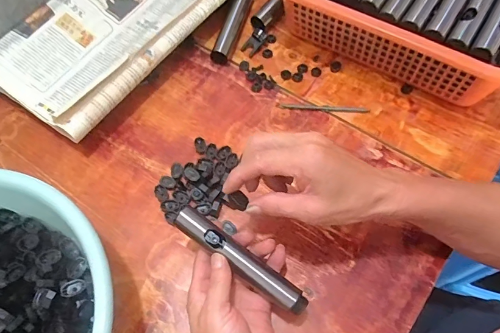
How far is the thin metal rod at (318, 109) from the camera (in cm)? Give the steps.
Edges: (279, 106), (369, 111)
Actual size ≈ 12.0 cm
Size in pixels = √((369 - 279)² + (111 - 106)²) = 90 px
Focal length ≈ 370 px
Depth = focal length · actual size / size in pixels = 370 · 12.0 / 90 = 49.3 cm
